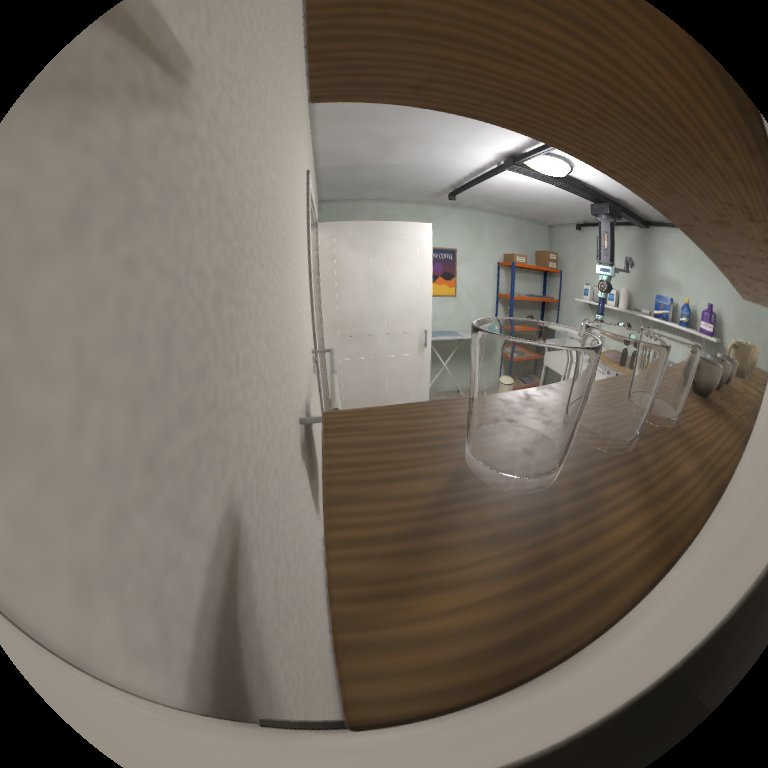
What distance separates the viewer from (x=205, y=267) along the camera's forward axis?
0.169m

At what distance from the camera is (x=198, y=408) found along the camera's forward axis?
0.158 m

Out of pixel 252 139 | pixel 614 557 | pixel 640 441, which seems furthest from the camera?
pixel 252 139

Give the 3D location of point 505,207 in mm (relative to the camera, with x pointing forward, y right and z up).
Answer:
(2720, 1482, 2153)

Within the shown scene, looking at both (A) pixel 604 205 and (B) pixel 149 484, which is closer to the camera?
(B) pixel 149 484

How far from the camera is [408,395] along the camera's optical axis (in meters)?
2.700

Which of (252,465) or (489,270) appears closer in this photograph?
(252,465)

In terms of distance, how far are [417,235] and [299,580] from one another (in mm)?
2435

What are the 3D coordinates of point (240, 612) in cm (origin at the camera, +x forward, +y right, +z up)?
(13.9, -10.6, -16.9)

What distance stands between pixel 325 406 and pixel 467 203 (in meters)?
2.850

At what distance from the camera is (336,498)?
5.99 inches

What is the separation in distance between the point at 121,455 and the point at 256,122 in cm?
40.9

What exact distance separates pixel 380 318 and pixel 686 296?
3.100m

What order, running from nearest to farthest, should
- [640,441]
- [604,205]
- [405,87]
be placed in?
[405,87] < [640,441] < [604,205]

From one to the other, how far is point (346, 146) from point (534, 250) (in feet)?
10.194

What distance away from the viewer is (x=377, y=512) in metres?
0.142

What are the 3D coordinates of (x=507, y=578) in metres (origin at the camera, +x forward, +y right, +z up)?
(0.096, 0.056, -0.088)

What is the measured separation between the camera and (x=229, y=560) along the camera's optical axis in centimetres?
15.4

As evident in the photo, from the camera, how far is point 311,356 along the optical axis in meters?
1.166

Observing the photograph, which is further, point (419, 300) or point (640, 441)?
point (419, 300)

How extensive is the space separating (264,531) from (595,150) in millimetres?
546

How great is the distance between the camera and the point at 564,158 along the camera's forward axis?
1.137 m

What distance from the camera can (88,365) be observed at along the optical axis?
0.062 m
